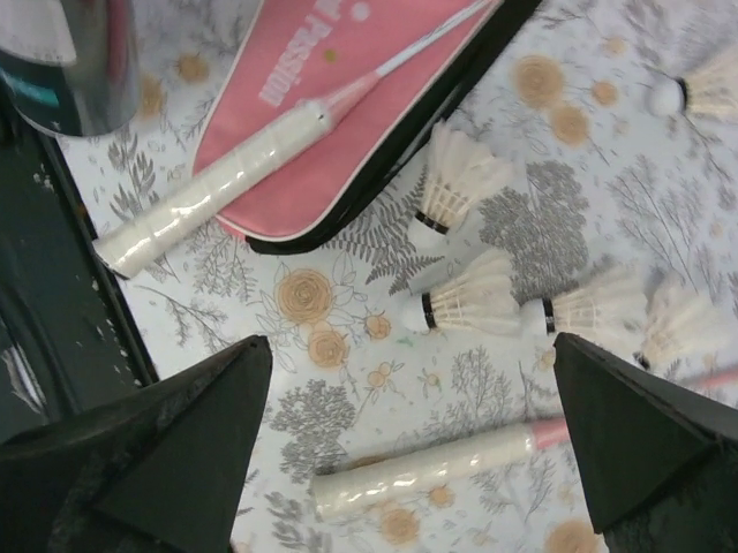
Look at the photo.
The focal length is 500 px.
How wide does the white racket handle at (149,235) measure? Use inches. 1.0 inches
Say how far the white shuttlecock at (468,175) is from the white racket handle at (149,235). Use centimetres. 20.1 centimetres
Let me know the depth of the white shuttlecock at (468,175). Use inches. 12.8 inches
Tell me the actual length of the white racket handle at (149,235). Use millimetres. 162 millimetres
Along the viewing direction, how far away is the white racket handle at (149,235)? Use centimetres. 30.0 centimetres
